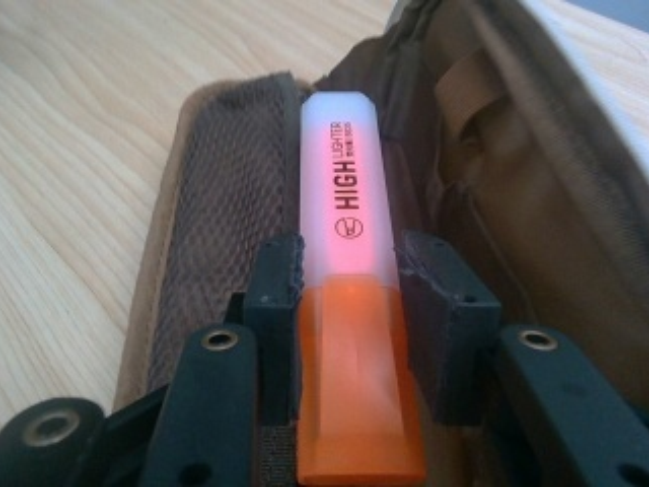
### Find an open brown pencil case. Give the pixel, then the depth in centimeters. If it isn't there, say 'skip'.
(514,183), 12.3 cm

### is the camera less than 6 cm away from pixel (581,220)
no

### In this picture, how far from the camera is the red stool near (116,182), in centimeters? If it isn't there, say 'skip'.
skip

